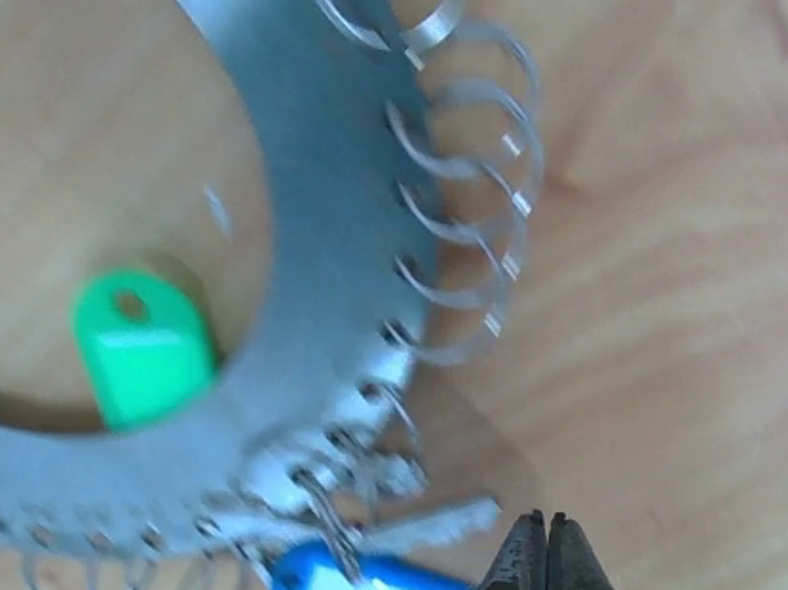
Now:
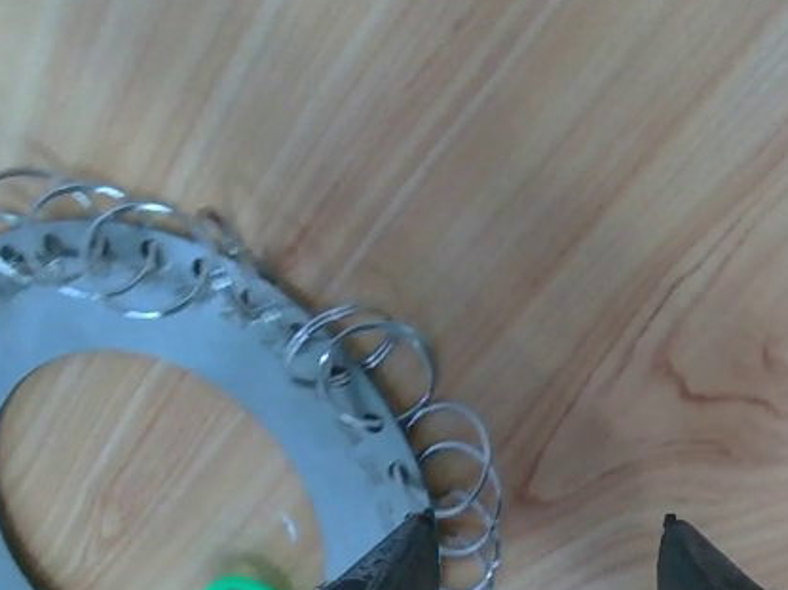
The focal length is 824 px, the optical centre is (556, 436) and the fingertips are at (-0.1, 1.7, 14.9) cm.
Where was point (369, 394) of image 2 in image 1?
out of view
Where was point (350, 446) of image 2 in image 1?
[330, 75]
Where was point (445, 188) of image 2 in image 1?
out of view
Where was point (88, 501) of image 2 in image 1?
out of view
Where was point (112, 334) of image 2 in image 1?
out of view
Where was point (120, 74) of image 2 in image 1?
out of view
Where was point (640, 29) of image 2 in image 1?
out of view
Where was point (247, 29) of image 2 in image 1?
out of view
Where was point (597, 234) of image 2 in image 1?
out of view
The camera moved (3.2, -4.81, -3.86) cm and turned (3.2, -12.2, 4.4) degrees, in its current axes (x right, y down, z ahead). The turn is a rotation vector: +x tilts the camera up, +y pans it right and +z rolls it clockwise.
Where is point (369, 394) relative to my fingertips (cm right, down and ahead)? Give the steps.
Match in image 1: out of view, so can't triangulate
Depth by eye ≈ 16.6 cm
Right of the camera = (x - centre x) · depth / focal length = (369 - 556) · 16.6 / 824 = -3.8 cm
Down from the camera = (y - centre y) · depth / focal length = (394 - 436) · 16.6 / 824 = -0.8 cm
Offset = (right, down, depth) - fingertips = (-3.8, -0.8, 16.6) - (-0.1, 1.7, 14.9) = (-3.7, -2.5, 1.7) cm
Between the fingers? no
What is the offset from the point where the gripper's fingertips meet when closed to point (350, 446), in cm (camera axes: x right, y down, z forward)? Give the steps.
Match in image 1: (330, 75)
Lens distortion: small
With the camera's turn undone = (330, 75) rotated by (-3.2, 12.2, -4.4) degrees = (490, 151)
Parallax in y = 151 - 446 = -295 px
Pixels from centre = 151 - 436 = -285 px
Depth = (focal length · move down - pixels from centre · move ahead) / parallax = (824 · (-4.81) - (-285) · (-3.86)) / (-295) = (-3963.44 - 1100.1) / (-295) = -5063.54 / (-295) = 17.2 cm
Right of the camera = (x - centre x) · depth / focal length = (350 - 556) · 17.2 / 824 = -4.3 cm
Down from the camera = (y - centre y) · depth / focal length = (446 - 436) · 17.2 / 824 = 0.2 cm
Offset = (right, down, depth) - fingertips = (-4.3, 0.2, 17.2) - (-0.1, 1.7, 14.9) = (-4.2, -1.5, 2.3) cm
Between the fingers? no
